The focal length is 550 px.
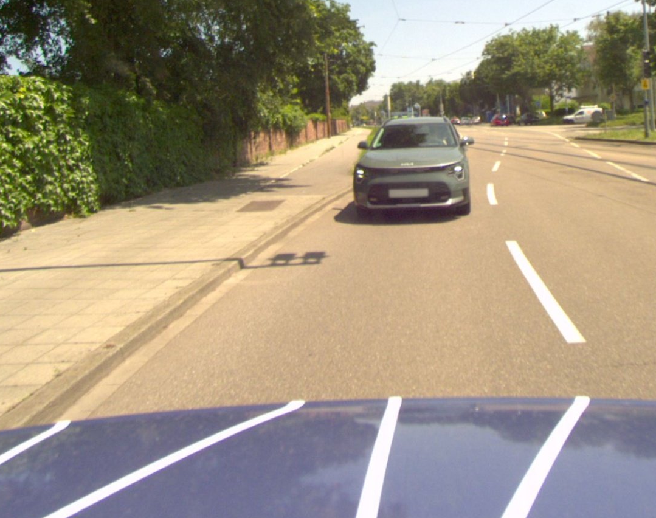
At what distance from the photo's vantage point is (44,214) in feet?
29.8

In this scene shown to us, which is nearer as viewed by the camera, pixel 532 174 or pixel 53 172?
pixel 53 172

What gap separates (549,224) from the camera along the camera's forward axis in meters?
7.97

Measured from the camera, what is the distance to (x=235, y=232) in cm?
864

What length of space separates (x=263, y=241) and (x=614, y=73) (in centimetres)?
4724

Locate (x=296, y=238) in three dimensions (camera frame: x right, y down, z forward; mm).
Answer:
(-414, -332, 8308)

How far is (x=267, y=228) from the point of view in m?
8.82

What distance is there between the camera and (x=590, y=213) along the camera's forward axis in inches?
338

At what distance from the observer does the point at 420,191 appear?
28.3ft

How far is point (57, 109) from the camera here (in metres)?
8.94

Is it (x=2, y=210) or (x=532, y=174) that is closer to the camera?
(x=2, y=210)

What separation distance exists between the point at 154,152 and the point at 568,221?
903 cm

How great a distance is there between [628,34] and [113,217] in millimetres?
36522

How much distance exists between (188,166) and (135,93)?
244cm

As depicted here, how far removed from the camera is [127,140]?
37.4 feet

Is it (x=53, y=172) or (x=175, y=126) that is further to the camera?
(x=175, y=126)

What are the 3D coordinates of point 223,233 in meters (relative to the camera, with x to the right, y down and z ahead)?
(-1.50, -0.44, 8.63)

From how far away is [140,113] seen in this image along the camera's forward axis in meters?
12.1

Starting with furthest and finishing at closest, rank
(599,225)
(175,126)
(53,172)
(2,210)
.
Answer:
(175,126) > (53,172) > (2,210) > (599,225)

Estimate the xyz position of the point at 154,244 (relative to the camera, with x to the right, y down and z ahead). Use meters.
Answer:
(-2.32, -0.27, 8.13)

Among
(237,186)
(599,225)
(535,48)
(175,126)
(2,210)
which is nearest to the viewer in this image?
(599,225)

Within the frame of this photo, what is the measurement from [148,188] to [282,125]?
54.5 feet

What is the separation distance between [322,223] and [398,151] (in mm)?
1825
